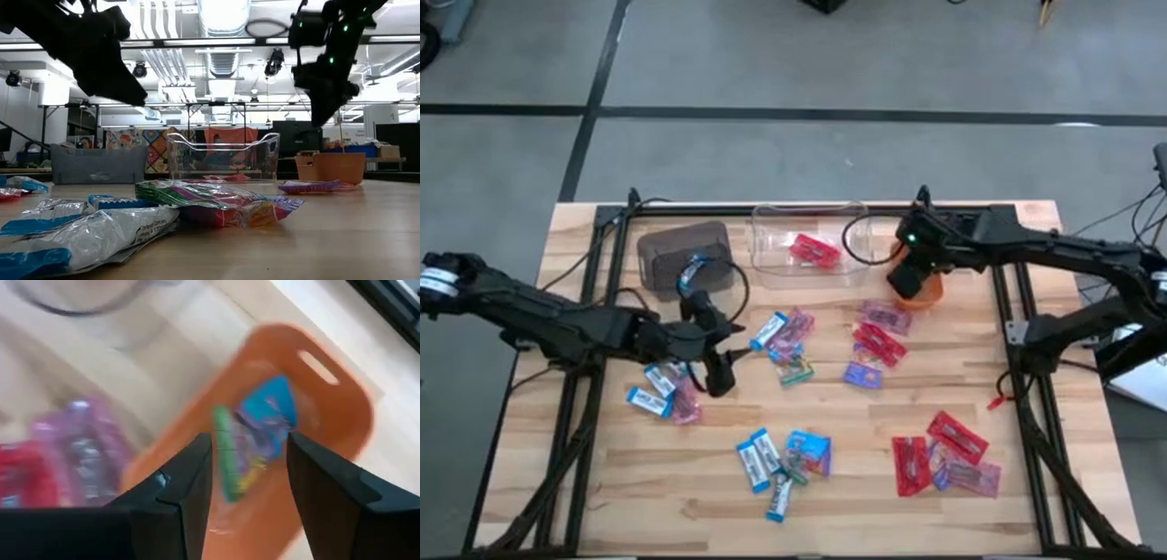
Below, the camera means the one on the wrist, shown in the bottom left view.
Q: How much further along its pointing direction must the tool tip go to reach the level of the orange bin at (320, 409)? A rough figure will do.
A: 12 cm
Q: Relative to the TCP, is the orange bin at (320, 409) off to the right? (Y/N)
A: Y
